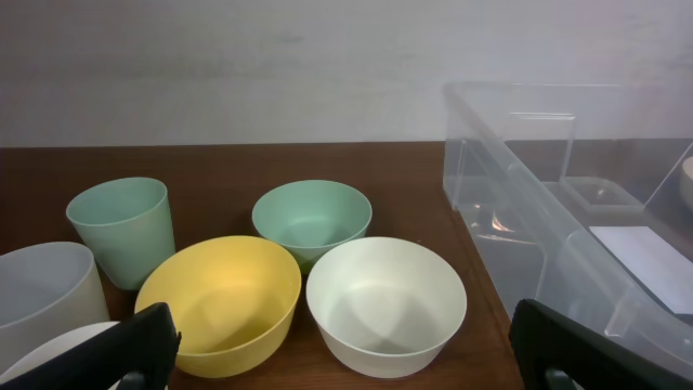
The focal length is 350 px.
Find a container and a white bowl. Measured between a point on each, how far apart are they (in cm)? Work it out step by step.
Container: pixel (59, 308), depth: about 22.0 cm
White bowl: pixel (386, 294), depth: about 31.8 cm
Difference across the image: about 21.8 cm
Depth difference = 31.8 - 22.0 = 9.8 cm
Distance = sqrt(difference across the image^2 + depth difference^2) = sqrt(21.8^2 + 9.8^2) = 23.9 cm
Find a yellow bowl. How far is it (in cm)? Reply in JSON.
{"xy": [227, 282], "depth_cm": 32.2}
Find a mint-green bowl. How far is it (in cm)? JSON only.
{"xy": [314, 212], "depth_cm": 41.6}
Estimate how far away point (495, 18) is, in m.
0.535
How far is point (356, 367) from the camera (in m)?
0.252
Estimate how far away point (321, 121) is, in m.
0.605
